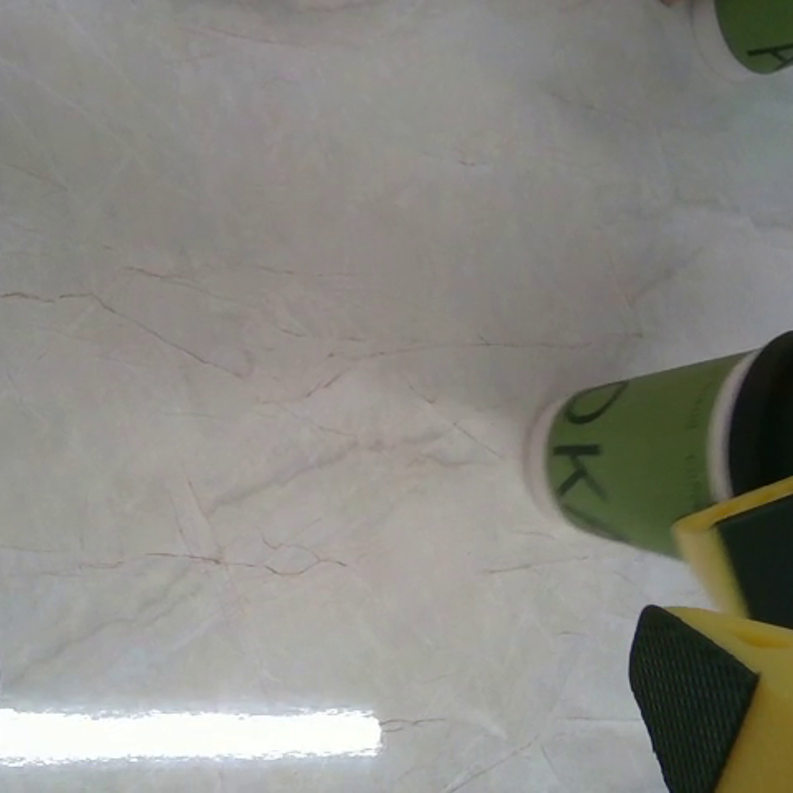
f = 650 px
How far away from the fingertips is the black lid at <788, 417>? Measure in inches. A rough figure will do. -> 6 inches
How far away from the fingertips is the green cup at <749, 37>? Measure in inches. A rough figure will do. -> 16 inches
